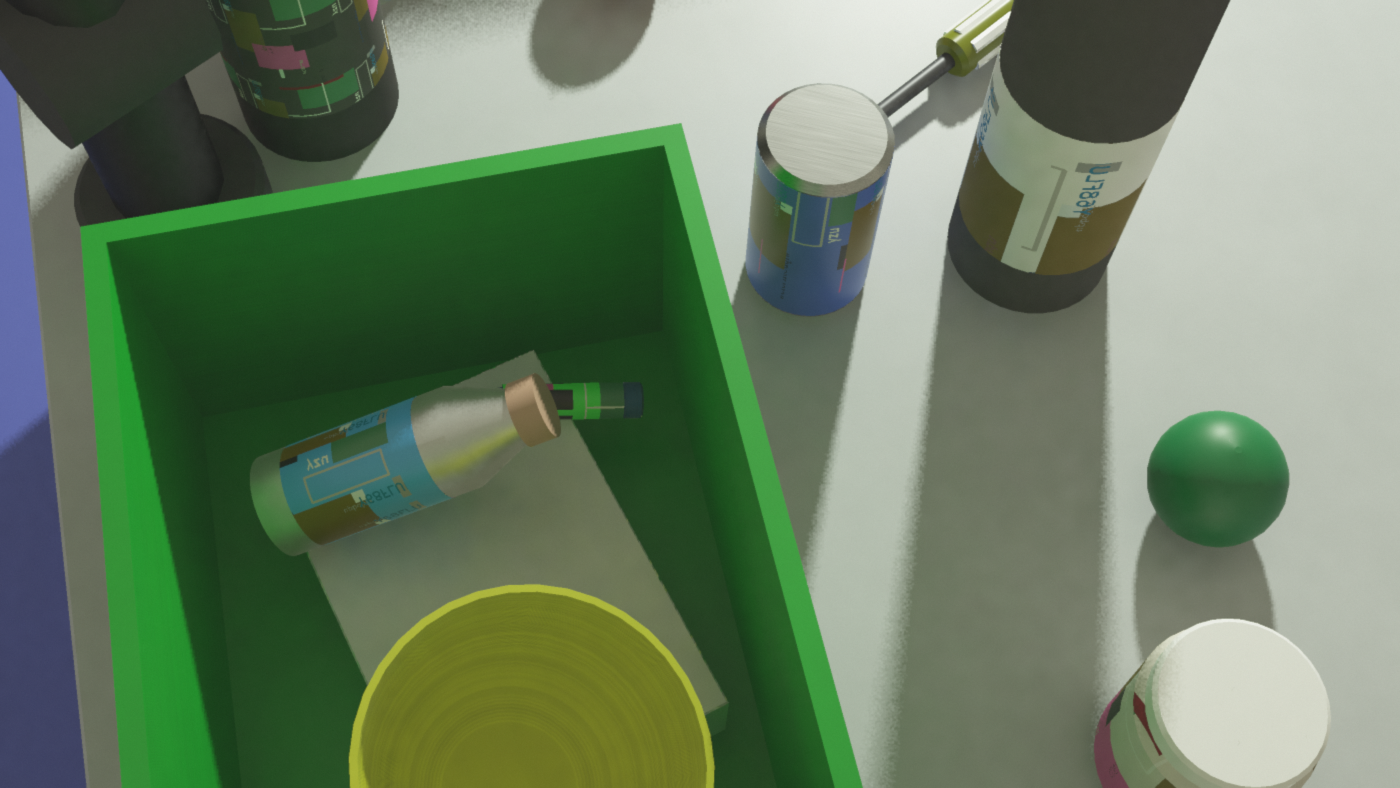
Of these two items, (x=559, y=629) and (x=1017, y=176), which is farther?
(x=1017, y=176)

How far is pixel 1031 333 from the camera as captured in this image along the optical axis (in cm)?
88.6

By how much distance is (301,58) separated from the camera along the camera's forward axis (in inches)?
33.25

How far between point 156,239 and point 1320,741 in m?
0.53

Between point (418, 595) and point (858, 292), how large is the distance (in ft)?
0.94

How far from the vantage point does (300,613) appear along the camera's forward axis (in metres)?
0.80

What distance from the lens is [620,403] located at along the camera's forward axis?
31.40 inches

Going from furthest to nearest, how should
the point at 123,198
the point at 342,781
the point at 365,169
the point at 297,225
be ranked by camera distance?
the point at 365,169 > the point at 123,198 > the point at 342,781 > the point at 297,225

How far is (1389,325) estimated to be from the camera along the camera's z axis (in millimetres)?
893

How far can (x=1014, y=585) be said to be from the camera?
2.692 feet

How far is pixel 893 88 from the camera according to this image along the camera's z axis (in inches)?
37.66

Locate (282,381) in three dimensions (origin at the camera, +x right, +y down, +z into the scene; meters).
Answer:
(-0.209, -0.006, 0.835)

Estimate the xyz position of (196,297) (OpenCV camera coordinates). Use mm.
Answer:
(-227, -44, 751)

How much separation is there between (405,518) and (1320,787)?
446 mm

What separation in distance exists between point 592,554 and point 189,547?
0.18m

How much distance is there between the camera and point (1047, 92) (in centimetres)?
73.8

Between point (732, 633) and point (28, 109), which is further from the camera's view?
point (28, 109)
